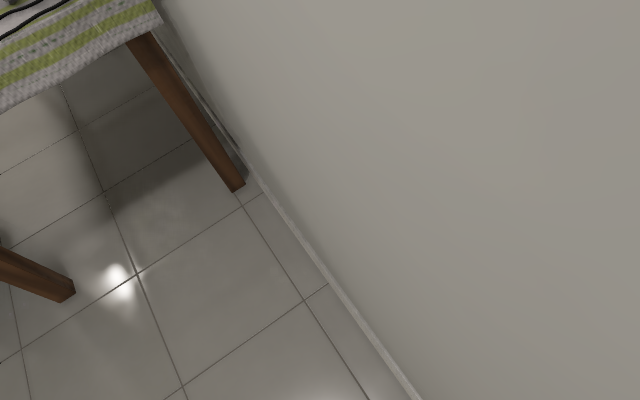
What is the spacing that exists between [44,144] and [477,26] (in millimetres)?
2014

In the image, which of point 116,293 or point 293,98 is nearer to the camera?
point 293,98

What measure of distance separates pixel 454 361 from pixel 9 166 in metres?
1.946

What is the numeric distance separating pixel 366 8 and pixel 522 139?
7.7cm

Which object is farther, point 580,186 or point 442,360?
point 442,360

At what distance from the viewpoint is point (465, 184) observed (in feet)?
0.542

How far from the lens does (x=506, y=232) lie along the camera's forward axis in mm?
159

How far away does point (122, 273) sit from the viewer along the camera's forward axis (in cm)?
131.9

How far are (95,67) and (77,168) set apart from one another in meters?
0.607

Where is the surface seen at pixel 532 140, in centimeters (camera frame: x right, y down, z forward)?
(6.1, -1.7, 11.6)

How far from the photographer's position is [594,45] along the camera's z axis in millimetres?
84

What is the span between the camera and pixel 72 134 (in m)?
1.707

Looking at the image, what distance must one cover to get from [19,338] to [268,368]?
830 mm

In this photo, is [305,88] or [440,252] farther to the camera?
[305,88]

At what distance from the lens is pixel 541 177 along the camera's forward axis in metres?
0.122

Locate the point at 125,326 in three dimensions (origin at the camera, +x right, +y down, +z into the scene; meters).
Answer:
(-0.591, 0.385, 1.223)

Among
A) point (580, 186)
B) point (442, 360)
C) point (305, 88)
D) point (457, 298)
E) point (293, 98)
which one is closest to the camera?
point (580, 186)

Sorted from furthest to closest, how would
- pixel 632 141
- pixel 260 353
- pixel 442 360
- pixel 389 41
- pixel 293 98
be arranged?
pixel 260 353 → pixel 442 360 → pixel 293 98 → pixel 389 41 → pixel 632 141

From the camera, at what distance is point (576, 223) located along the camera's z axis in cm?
12.0

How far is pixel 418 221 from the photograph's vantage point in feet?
0.789

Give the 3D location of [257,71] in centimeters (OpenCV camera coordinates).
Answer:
(-6.1, -12.5, 39.2)

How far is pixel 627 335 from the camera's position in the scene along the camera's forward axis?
130 mm

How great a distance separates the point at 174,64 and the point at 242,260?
95.9 centimetres
